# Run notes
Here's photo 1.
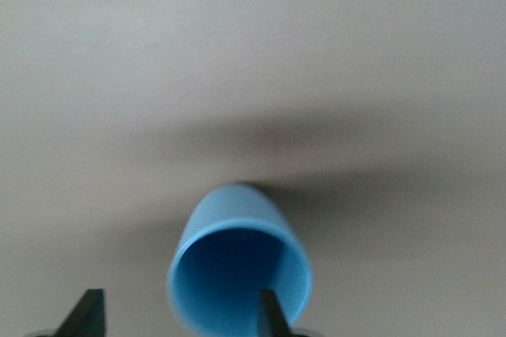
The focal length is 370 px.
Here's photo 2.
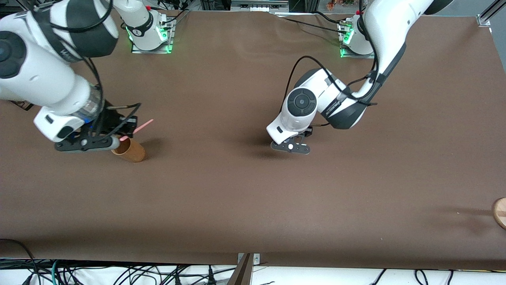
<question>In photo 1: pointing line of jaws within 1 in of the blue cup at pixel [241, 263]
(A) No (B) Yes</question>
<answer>(A)</answer>
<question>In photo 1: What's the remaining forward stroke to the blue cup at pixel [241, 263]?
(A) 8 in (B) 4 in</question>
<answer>(B)</answer>
